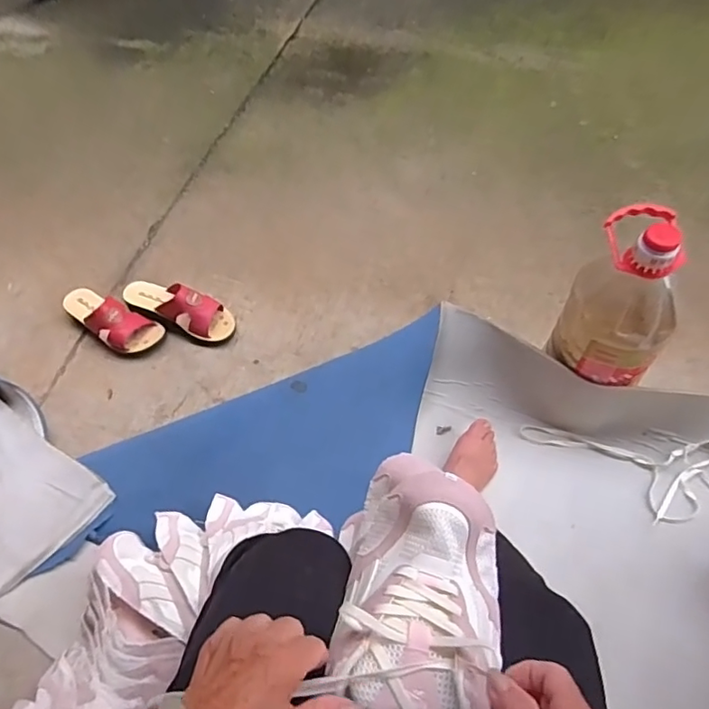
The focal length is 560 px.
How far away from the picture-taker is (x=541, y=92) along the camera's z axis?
154.4 cm

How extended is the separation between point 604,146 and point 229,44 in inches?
42.41

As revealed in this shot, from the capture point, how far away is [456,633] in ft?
1.296

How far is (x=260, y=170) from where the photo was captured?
136.8cm

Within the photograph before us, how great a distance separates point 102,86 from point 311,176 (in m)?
0.734

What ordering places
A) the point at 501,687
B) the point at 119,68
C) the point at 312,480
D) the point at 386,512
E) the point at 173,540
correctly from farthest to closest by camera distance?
1. the point at 119,68
2. the point at 312,480
3. the point at 173,540
4. the point at 386,512
5. the point at 501,687

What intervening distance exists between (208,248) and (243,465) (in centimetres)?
54.0

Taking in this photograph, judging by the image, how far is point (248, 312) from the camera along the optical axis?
3.641 feet

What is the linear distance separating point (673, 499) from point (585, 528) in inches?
5.60

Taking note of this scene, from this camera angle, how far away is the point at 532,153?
4.583 ft

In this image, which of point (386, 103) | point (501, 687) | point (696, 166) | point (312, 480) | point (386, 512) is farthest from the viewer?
point (386, 103)

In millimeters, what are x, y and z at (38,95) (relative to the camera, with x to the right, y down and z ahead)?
(-867, -704, 1581)

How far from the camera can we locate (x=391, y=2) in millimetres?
1792

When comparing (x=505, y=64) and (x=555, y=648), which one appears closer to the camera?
(x=555, y=648)

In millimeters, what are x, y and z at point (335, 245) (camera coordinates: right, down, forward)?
(-42, -230, 1230)

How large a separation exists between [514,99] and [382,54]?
0.388 m

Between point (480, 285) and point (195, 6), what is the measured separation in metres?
1.454

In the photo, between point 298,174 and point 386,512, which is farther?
point 298,174

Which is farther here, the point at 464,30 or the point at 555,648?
the point at 464,30

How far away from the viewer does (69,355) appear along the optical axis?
3.473 feet

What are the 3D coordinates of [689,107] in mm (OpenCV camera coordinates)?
(820, -600, 1481)

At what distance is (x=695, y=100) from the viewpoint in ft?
4.920

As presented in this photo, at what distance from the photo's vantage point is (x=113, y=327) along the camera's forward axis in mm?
1013
